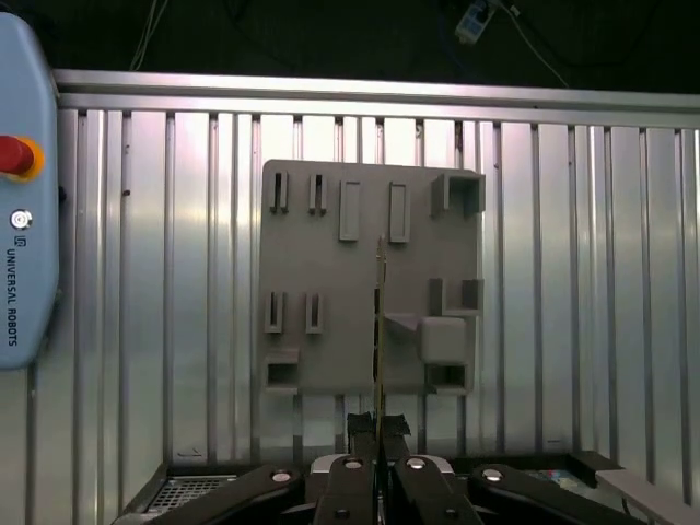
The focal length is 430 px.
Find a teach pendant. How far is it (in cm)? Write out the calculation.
Location: (22, 186)
Edge pixels: (29, 28), (29, 363)
Apparent span = 363 − 28 = 335 px
True span ≈ 28.0 cm
Distance = focal length × true span ÷ apparent span = 430 × 28.0 ÷ 335 = 35.9 cm
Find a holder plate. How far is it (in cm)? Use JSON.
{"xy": [329, 275], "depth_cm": 40.5}
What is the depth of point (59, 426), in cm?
38.7
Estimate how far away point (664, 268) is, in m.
0.44
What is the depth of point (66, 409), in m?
0.39
